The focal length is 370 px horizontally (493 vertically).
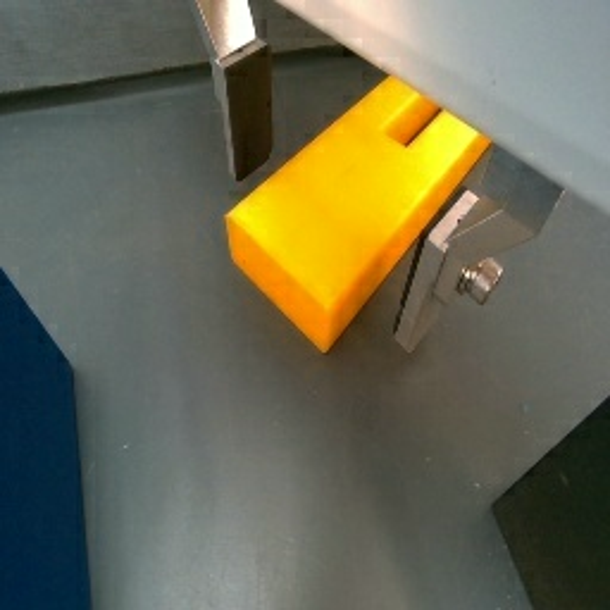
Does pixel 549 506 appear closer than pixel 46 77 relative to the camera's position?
Yes

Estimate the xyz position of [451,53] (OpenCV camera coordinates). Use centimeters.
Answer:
(2.7, -3.3, 6.4)

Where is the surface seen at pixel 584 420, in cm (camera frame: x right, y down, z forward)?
(6.0, 1.8, 7.7)

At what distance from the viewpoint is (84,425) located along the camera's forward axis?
124 millimetres

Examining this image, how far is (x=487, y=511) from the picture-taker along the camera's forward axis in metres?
0.112

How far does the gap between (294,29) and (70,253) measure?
15.9 centimetres

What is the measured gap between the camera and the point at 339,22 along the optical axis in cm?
7.8

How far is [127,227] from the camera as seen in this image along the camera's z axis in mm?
167

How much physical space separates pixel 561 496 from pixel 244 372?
0.311ft

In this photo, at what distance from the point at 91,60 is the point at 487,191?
0.217 meters

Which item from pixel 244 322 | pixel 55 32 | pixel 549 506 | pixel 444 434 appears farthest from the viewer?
pixel 55 32

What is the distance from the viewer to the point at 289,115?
0.208 m

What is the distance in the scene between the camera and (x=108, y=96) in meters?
0.216

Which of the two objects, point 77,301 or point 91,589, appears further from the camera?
point 77,301

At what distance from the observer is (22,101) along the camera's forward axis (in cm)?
20.9

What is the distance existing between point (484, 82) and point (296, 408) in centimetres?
9.1

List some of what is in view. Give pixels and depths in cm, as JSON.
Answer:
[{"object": "block", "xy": [346, 218], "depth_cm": 14.2}, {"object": "board", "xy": [29, 480], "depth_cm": 8.7}]

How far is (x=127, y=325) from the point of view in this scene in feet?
0.469
